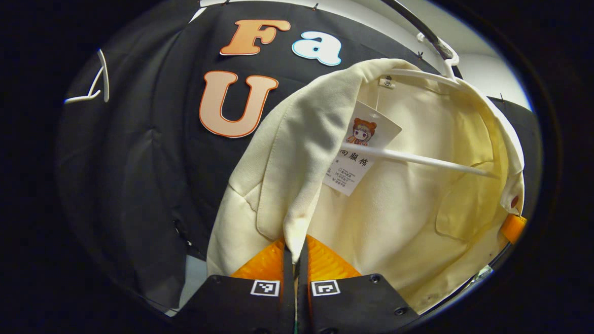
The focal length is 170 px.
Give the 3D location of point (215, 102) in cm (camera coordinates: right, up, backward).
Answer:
(-34.9, 31.2, -57.7)

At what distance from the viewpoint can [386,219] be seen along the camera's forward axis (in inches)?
6.02

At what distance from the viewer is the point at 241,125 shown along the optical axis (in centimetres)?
62.7

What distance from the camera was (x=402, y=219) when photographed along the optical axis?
0.500 ft

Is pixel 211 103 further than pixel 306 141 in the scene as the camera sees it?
Yes

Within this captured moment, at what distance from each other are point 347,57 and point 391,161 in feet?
2.60

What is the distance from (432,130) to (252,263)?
217 mm

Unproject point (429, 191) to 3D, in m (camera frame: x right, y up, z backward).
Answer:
(0.157, -0.035, -0.143)

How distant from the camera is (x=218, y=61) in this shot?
515 millimetres

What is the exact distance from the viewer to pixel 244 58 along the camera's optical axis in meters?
0.53

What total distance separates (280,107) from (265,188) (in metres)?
0.09

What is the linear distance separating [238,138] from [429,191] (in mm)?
678

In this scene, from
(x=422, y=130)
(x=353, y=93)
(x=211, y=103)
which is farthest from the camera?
(x=211, y=103)

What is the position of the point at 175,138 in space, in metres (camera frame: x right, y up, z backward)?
(-0.606, 0.157, -0.633)

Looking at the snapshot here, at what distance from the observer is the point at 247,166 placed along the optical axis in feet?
0.50

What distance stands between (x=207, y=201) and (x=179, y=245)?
0.46 m

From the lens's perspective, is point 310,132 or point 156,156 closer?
point 310,132

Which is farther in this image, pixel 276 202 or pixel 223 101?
pixel 223 101

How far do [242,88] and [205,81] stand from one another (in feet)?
0.63

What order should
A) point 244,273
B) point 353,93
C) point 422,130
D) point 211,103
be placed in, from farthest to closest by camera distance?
point 211,103 → point 422,130 → point 353,93 → point 244,273

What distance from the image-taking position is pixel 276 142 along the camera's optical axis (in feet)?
0.46

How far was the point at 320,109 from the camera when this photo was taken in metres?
0.12

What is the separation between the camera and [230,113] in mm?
605
